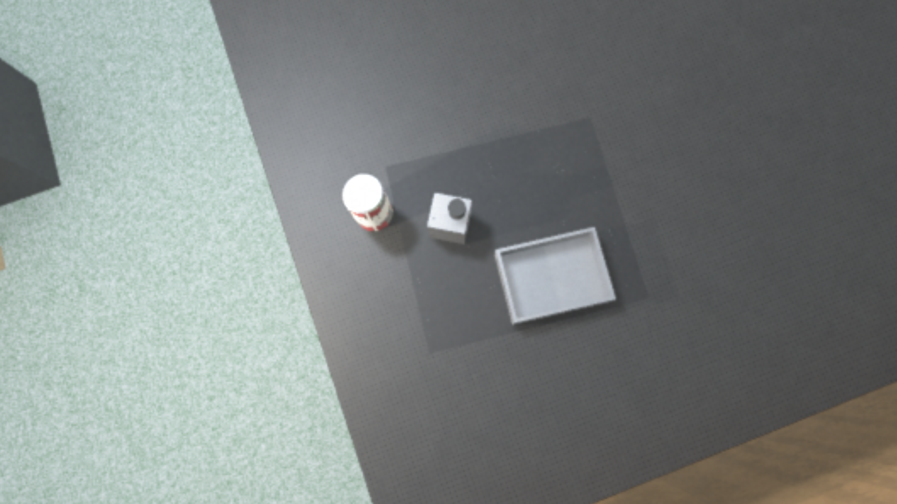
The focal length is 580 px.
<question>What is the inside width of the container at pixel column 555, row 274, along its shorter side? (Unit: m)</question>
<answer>0.115 metres.</answer>
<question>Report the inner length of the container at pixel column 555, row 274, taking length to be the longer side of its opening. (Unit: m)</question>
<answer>0.161 metres.</answer>
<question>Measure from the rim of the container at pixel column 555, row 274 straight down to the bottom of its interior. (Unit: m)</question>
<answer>0.036 metres.</answer>
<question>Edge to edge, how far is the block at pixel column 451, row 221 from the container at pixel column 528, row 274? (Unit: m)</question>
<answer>0.056 metres.</answer>
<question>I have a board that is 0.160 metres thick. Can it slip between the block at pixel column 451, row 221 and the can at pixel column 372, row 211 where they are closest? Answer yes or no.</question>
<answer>No.</answer>
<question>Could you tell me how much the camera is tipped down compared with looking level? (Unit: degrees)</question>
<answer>78°.</answer>
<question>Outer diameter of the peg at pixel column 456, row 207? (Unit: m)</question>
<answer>0.029 metres.</answer>
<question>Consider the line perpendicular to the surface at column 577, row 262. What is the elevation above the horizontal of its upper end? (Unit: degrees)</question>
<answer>90°.</answer>
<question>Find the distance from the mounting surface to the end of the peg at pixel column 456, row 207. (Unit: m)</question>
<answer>0.025 metres.</answer>
